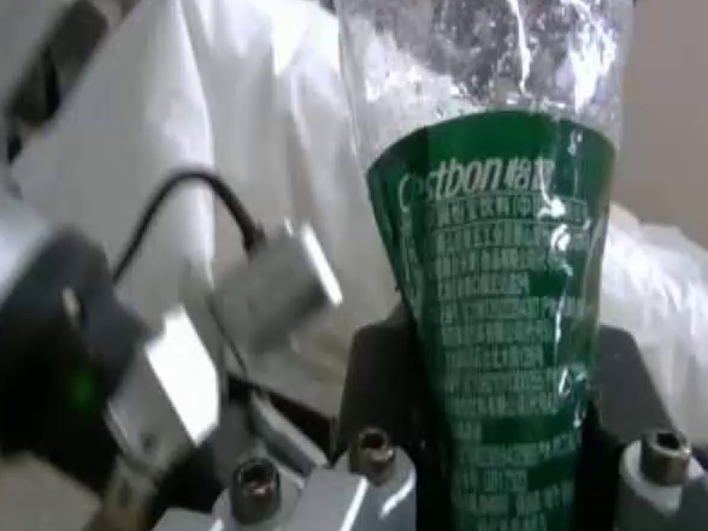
> Tell me if the spot at pixel (110, 432) is nearer to the camera than 10 cm. True or false?
False
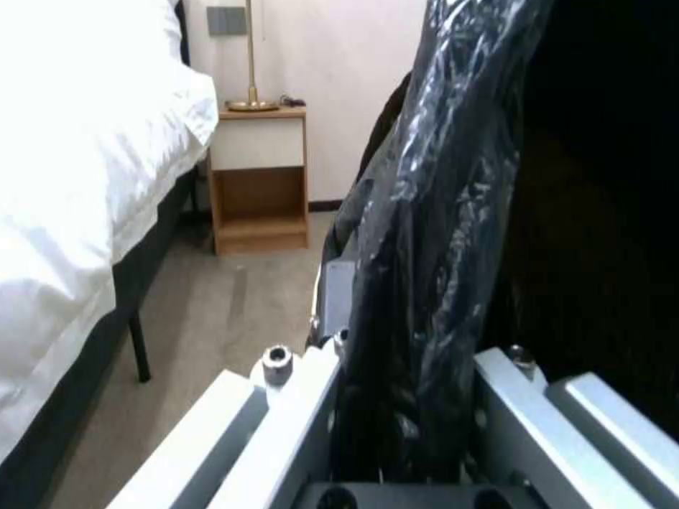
> Tell me if the spot at pixel (80, 454) is nearer to the camera than 140 cm. True or false?
True
